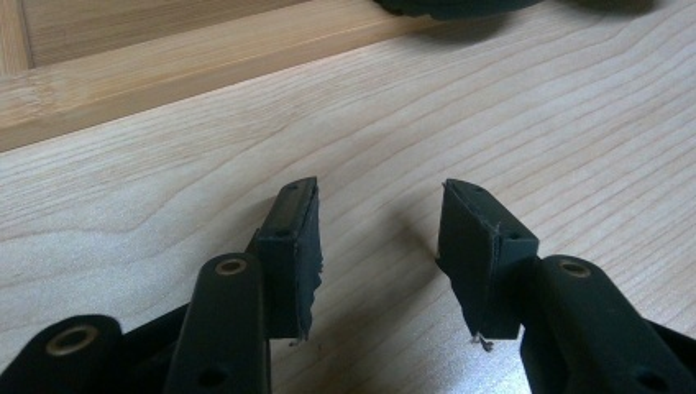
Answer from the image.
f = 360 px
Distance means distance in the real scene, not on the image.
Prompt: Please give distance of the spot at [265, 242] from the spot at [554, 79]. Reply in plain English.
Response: The Euclidean distance from the spot at [265, 242] to the spot at [554, 79] measures 14 centimeters.

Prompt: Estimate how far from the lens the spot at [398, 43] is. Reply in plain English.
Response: The camera is separated from the spot at [398, 43] by 15 centimeters.

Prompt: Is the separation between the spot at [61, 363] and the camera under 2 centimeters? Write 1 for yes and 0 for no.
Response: 0

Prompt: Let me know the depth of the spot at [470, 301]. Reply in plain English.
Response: The spot at [470, 301] sits 8 centimeters from the camera.

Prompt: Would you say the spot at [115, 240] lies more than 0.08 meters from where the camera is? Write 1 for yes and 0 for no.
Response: 1

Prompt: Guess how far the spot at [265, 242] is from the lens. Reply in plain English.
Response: From the lens, the spot at [265, 242] is about 7 centimeters away.

